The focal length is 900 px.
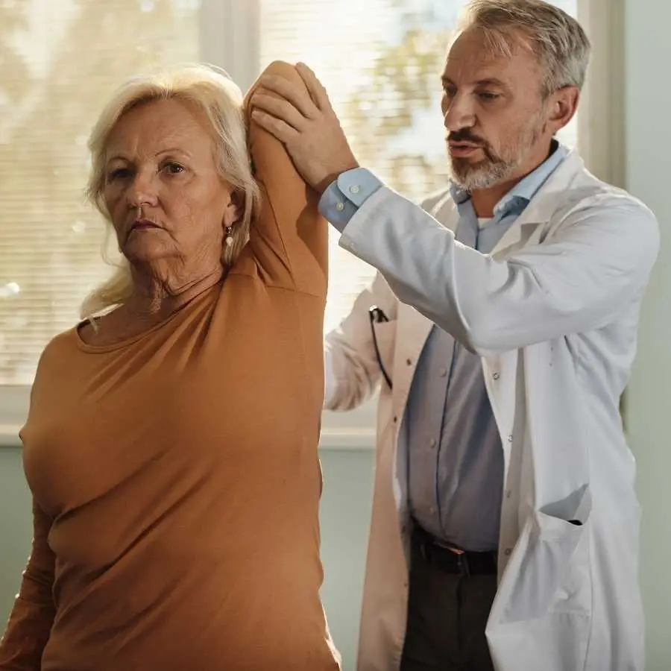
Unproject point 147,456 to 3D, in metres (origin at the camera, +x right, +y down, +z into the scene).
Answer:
(-0.23, 0.15, 1.12)

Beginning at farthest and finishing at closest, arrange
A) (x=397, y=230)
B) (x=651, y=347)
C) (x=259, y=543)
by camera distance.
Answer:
1. (x=651, y=347)
2. (x=397, y=230)
3. (x=259, y=543)

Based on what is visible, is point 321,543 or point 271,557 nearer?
point 271,557

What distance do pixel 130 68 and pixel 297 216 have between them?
4.40 ft

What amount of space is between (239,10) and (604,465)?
1419mm

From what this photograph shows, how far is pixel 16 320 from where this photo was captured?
8.03 ft

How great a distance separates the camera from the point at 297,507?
1140mm

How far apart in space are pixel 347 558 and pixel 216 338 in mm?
1183

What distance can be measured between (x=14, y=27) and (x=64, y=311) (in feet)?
2.50

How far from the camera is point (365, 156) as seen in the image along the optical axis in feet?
7.30

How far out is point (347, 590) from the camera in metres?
2.18

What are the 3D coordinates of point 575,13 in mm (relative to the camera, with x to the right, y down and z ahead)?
(576, -770, 2152)

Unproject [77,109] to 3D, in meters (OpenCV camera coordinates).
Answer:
(-0.68, -0.60, 2.37)

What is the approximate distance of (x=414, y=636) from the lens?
1.76 m

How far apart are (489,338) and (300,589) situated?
0.46m

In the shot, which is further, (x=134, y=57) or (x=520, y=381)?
(x=134, y=57)

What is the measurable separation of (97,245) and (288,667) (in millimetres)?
1564

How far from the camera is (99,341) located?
1273mm

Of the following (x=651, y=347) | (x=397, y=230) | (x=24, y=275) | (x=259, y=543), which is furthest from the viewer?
(x=24, y=275)

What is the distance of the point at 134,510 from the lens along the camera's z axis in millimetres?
1133

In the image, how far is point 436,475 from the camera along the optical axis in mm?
1673

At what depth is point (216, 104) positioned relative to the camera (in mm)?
1217
